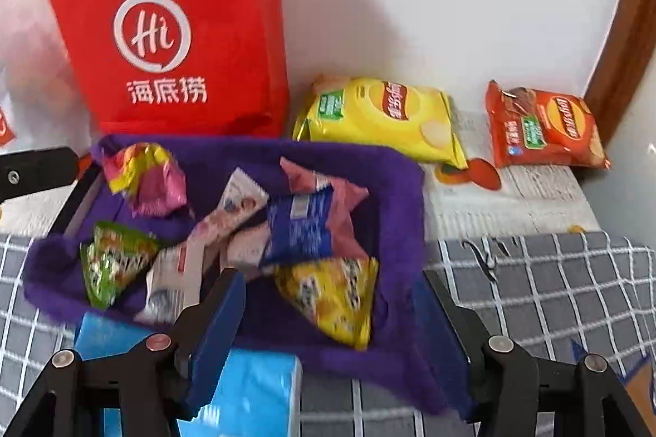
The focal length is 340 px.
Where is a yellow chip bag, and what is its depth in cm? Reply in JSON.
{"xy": [407, 119], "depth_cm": 36.4}
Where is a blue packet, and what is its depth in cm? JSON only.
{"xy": [296, 220], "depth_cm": 23.5}
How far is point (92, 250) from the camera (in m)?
0.237
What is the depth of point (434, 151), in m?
0.352
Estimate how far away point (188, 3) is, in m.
0.241
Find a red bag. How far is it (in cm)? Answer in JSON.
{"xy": [166, 1], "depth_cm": 23.9}
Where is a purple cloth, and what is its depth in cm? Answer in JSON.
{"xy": [389, 222], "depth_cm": 28.9}
